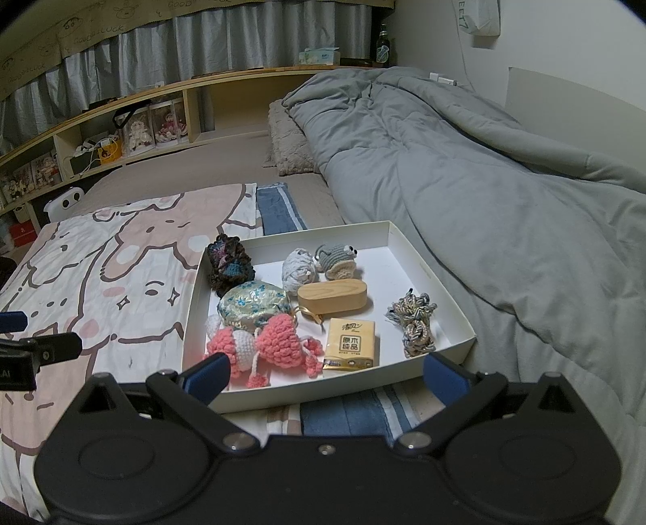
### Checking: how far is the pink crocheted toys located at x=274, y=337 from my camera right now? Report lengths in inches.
12.2 in

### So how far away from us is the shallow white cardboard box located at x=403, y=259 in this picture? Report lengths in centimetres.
46.7 cm

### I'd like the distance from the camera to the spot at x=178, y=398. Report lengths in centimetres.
6.6 cm

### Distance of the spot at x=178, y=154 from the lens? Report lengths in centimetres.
106.0 cm

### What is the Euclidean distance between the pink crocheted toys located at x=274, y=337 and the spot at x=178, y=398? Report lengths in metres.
0.245 m

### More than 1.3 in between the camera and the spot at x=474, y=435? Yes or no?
yes

